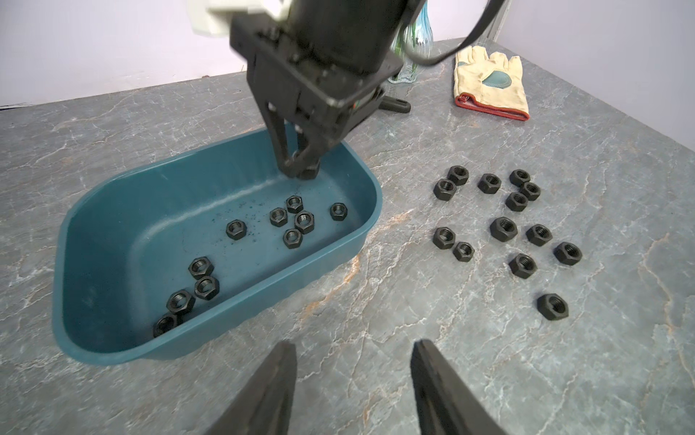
closer to camera (the spot at pixel x=550, y=420 vs the storage box seen at x=113, y=226) ... spot at pixel x=550, y=420
camera range to the spot at pixel x=308, y=157 (mm) ... 152
farther one between the spot at pixel x=398, y=221 and the spot at pixel x=155, y=356 ... spot at pixel x=398, y=221
the spot at pixel x=140, y=102 camera range (mm) ... 398
measured depth of the spot at pixel x=119, y=409 (mm) ... 179
